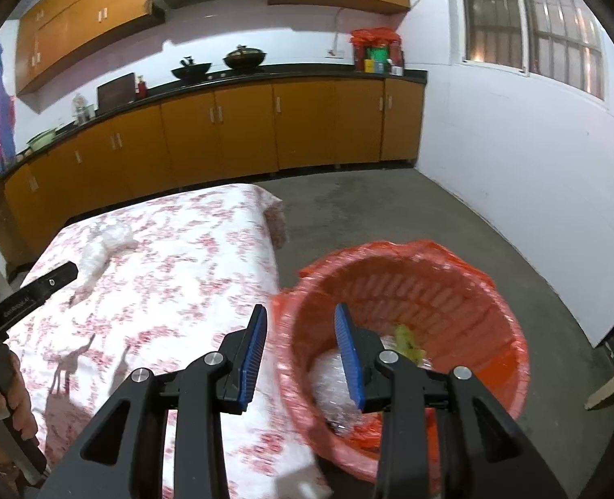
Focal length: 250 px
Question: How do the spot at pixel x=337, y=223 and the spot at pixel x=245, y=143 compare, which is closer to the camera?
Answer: the spot at pixel x=337, y=223

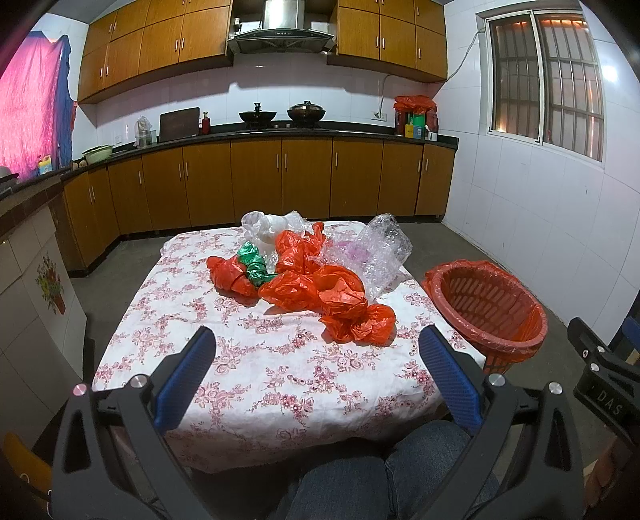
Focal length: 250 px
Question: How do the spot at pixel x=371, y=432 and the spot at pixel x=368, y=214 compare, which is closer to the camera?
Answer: the spot at pixel x=371, y=432

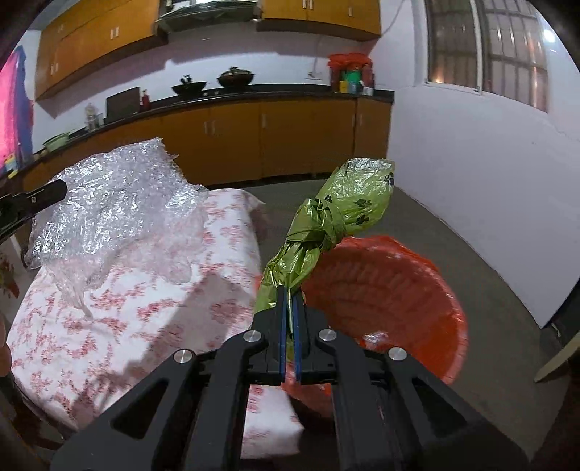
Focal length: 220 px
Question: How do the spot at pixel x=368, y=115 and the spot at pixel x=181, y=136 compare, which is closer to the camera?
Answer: the spot at pixel x=181, y=136

